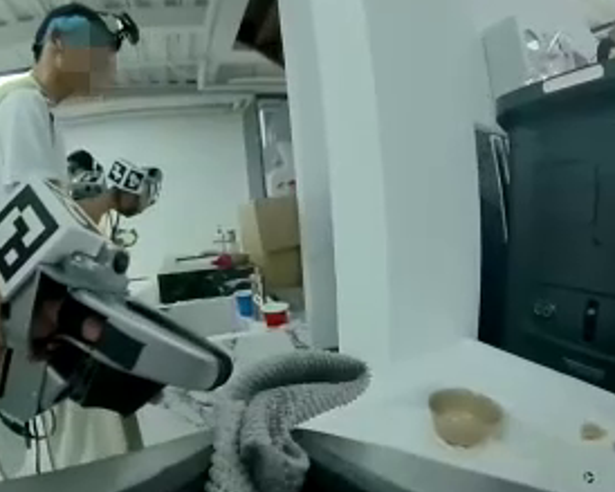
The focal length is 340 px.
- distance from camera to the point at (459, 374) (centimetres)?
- It's roughly 59 centimetres from the lens.
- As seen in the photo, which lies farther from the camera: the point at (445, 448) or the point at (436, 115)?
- The point at (436, 115) is further.
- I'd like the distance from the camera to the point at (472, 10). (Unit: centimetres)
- Its depth is about 190 centimetres.
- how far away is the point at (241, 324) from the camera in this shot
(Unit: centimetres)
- Maybe 109 centimetres.
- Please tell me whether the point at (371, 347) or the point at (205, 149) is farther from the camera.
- The point at (205, 149), I'd say.
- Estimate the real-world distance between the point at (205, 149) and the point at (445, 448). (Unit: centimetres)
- Estimated: 350 centimetres.
